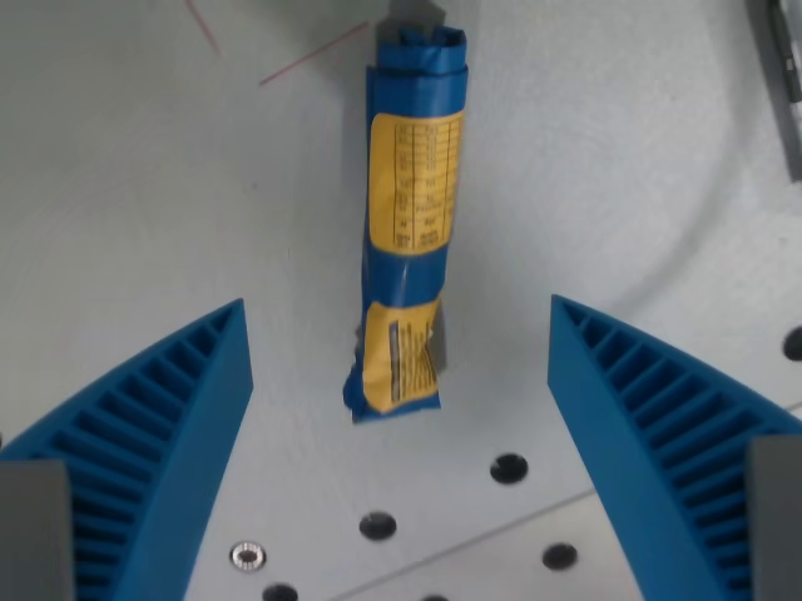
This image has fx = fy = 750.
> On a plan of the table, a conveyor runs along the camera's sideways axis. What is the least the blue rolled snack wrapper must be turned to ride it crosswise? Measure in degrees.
Around 6°
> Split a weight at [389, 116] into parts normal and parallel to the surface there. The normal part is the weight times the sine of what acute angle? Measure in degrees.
Around 53°
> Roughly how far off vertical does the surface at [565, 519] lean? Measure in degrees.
Around 90°
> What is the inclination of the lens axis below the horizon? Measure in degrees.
Around 65°
